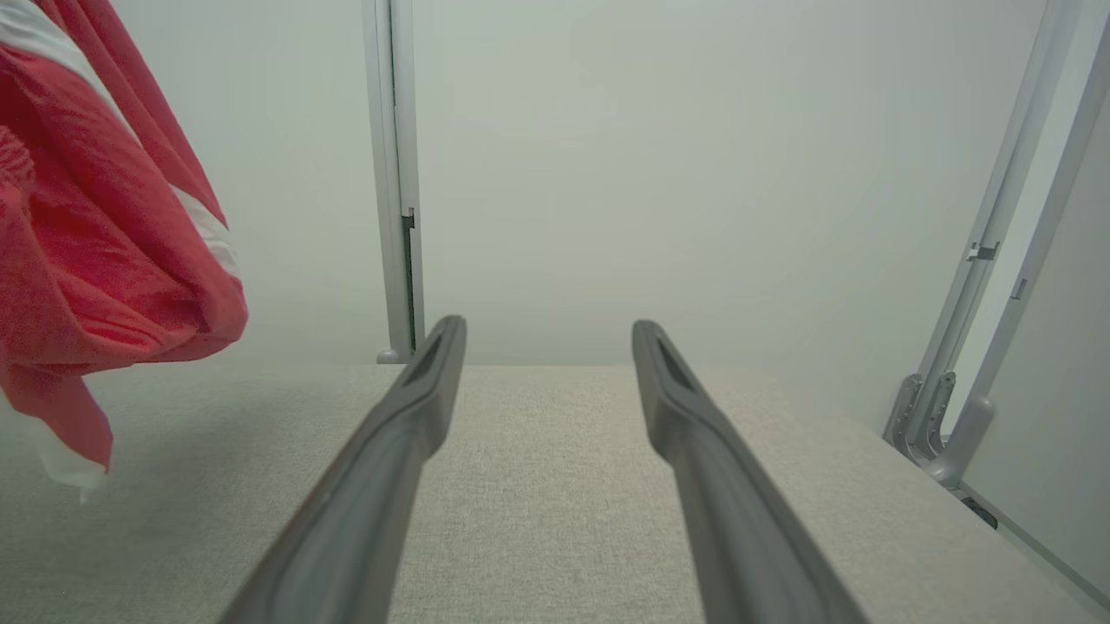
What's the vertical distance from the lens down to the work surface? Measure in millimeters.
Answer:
approximately 230mm
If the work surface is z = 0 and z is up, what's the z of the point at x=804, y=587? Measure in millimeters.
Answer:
approximately 181mm
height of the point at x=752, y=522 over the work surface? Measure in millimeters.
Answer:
approximately 182mm
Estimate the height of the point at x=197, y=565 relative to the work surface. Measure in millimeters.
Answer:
approximately 0mm
